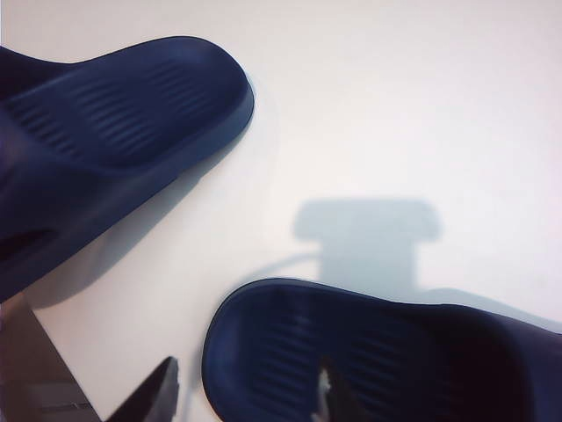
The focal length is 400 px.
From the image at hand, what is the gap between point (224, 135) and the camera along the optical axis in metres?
0.264

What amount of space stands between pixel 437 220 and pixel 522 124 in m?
0.078

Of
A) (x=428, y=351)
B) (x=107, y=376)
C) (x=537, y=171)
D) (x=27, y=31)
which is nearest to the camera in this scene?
(x=428, y=351)

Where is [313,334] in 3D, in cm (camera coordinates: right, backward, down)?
(1.5, -21.6, 6.7)

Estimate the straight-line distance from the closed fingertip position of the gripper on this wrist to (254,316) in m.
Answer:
0.129

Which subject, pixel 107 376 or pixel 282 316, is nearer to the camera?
pixel 282 316

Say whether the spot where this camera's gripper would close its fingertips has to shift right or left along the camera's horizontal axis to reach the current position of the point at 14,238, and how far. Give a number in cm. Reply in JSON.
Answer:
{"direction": "left", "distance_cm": 12.0}

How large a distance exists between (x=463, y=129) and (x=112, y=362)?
26.7 centimetres

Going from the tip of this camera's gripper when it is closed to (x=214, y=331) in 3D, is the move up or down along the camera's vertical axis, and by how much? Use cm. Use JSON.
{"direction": "down", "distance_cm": 3.0}

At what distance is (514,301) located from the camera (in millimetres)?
216

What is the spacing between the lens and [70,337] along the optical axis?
0.892ft

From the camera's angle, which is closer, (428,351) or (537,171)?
(428,351)

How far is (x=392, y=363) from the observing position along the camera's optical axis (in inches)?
8.05

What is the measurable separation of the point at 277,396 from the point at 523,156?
19.6 cm

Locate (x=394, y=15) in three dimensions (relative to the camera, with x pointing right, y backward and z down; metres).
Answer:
(0.077, -0.284, -0.137)

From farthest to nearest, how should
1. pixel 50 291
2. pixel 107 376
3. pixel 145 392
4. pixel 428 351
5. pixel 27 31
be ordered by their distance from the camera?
pixel 27 31 → pixel 50 291 → pixel 107 376 → pixel 428 351 → pixel 145 392

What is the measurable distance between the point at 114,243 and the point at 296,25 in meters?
0.209

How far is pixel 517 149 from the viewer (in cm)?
23.9

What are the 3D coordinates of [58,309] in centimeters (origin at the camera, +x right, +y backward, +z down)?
(-15.9, -28.0, 7.0)

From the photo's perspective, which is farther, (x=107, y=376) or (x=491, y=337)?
(x=107, y=376)

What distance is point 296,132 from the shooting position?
0.908ft

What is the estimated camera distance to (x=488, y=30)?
0.264m

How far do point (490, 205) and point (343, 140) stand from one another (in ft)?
0.319

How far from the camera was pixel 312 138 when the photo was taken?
27.3 centimetres

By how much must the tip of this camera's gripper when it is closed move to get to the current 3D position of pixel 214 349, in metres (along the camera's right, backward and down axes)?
(-0.030, -0.122, 0.039)

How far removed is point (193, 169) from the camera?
11.33 inches

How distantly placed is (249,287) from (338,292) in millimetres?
50
